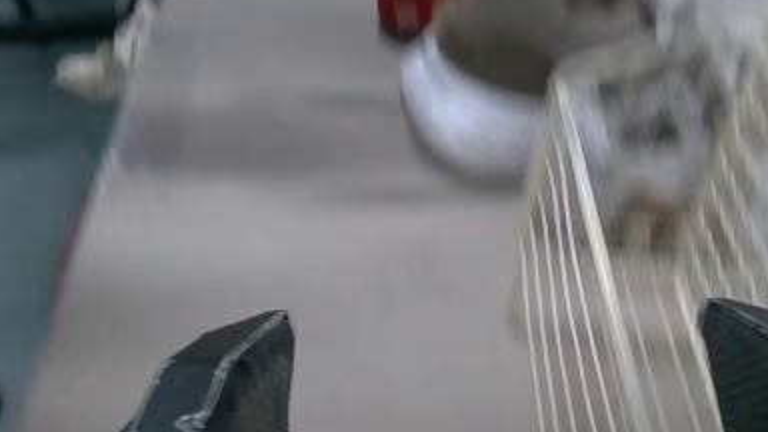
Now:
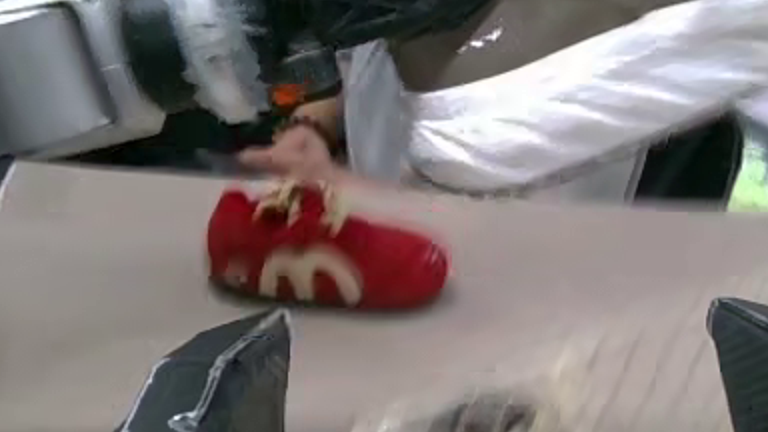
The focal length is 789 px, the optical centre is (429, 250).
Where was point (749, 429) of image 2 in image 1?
on the gripper
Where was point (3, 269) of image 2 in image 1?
[202, 18]
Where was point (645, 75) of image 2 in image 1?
out of view
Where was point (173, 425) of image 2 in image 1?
on the gripper
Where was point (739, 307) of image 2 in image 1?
on the gripper
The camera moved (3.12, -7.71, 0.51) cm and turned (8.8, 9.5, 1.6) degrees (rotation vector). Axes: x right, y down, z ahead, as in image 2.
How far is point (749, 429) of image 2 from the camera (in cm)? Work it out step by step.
In image 1: it moves with the camera, so can't triangulate
Depth by eye ≈ 9.5 cm
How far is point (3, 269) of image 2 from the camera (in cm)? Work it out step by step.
In image 1: (202, 18)
Lens distortion: small
Without the rotation = (202, 18) rotated by (-8.8, -9.5, -1.6) degrees = (57, 143)
Parallax in y = 143 − 269 = -126 px
Pixels from centre = 143 − 250 = -107 px
Depth = (focal length × move down − pixels from centre × move ahead) ÷ parallax = (789 × (-7.71) − (-107) × 0.51) ÷ (-126) = (-6083.19 − (-54.57)) ÷ (-126) = -6028.62 ÷ (-126) = 47.8 cm
